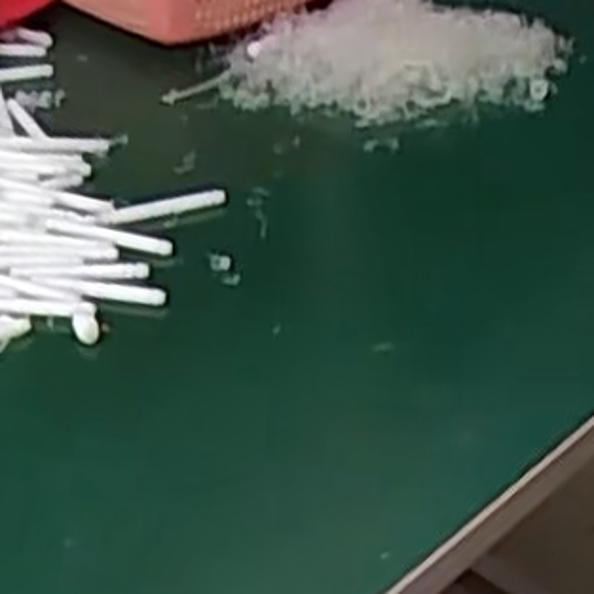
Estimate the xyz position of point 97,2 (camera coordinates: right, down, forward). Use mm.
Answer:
(-108, -160, 702)

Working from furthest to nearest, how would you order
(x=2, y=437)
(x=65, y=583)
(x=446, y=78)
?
(x=446, y=78), (x=2, y=437), (x=65, y=583)

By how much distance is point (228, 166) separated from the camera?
603mm

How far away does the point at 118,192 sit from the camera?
1.933 feet

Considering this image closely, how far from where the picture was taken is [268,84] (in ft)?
2.18

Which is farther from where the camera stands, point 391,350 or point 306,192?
point 306,192

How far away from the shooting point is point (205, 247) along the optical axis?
0.56 m

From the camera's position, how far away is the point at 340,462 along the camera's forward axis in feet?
1.49

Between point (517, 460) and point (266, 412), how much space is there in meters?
0.09

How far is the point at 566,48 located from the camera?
68.7 centimetres

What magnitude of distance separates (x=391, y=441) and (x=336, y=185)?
6.84 inches

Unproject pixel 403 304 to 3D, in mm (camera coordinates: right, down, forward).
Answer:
(43, 3, 521)

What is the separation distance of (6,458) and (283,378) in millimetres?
108

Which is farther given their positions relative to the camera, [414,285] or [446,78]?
[446,78]

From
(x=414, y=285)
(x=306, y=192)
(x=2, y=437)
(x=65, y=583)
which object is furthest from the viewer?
(x=306, y=192)

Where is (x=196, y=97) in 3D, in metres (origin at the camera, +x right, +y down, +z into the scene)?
(-0.052, -0.103, 0.668)

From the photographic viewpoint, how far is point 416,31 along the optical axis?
68.0 cm

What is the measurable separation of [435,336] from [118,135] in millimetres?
216

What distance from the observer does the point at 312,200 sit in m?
0.59

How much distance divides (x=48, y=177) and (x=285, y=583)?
265 millimetres

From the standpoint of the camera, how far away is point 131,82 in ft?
2.26

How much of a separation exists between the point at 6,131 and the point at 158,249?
0.419ft
